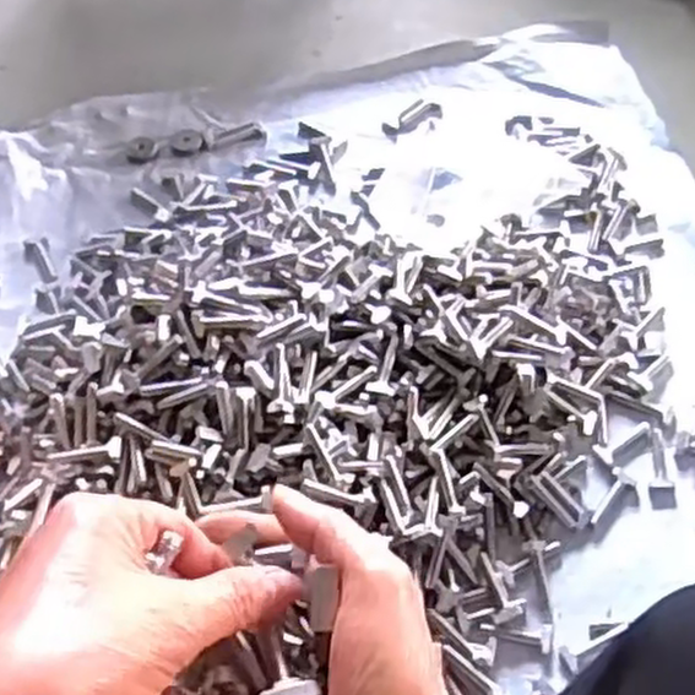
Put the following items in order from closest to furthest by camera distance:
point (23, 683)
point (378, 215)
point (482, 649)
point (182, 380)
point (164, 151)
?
point (23, 683)
point (482, 649)
point (182, 380)
point (378, 215)
point (164, 151)

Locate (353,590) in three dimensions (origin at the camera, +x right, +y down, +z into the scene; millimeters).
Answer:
(2, 83, 316)

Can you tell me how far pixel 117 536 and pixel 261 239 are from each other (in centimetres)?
53.4

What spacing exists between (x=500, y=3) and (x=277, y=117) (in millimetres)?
304

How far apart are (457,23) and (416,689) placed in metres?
0.89

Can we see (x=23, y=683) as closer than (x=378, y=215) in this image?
Yes

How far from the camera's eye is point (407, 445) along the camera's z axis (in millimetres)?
720

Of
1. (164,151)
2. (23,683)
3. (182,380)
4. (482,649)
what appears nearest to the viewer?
(23,683)

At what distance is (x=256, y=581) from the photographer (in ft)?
1.05

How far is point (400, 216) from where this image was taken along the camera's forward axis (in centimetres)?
86.2

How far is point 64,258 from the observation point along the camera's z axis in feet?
2.94

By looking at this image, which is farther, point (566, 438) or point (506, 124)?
point (506, 124)

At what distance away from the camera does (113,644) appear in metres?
0.27

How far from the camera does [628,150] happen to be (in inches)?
36.59

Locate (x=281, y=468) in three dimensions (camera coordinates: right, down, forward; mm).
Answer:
(-48, 91, 699)

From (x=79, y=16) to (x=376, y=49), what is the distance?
0.35m

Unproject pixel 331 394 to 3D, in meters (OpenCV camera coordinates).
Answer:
(-0.011, 0.037, 0.730)

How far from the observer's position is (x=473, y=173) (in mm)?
918

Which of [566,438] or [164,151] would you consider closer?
[566,438]

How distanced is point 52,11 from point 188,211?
0.38 metres

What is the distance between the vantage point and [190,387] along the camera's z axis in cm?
72.6

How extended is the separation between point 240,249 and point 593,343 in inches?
12.33

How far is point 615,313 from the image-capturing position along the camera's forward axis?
2.643 feet
